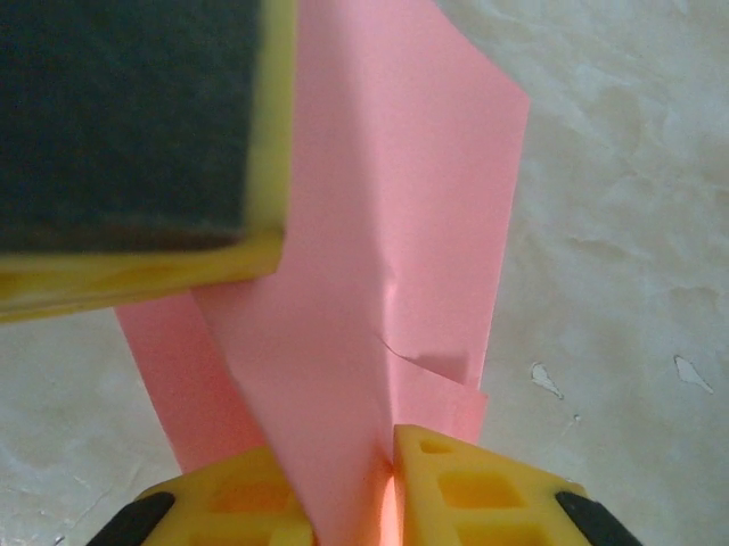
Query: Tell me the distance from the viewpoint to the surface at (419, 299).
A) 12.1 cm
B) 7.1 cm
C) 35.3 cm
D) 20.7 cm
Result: A
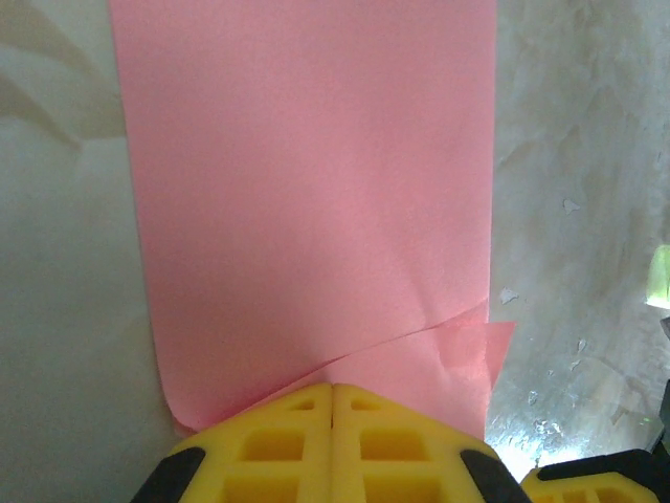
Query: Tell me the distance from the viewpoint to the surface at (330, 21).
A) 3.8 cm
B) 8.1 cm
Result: B
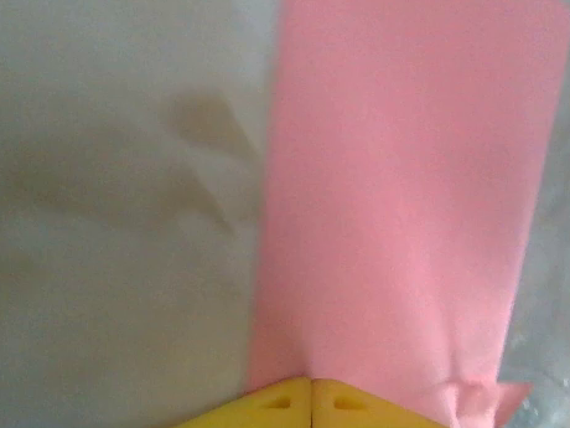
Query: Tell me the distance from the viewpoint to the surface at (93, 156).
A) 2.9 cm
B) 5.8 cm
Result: B
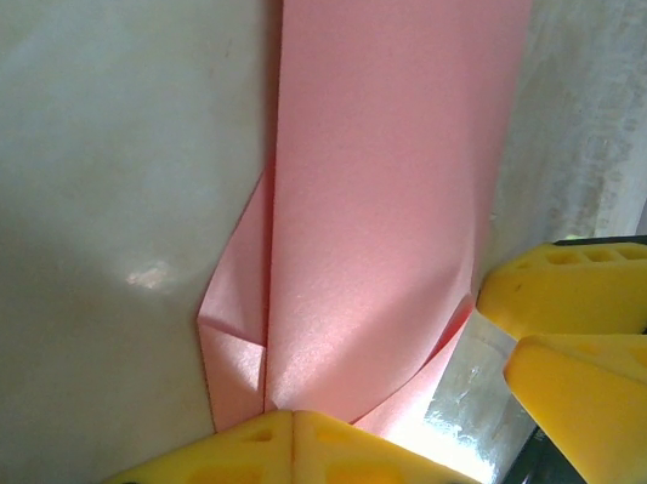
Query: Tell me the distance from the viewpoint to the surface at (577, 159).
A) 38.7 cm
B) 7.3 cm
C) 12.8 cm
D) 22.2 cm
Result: D
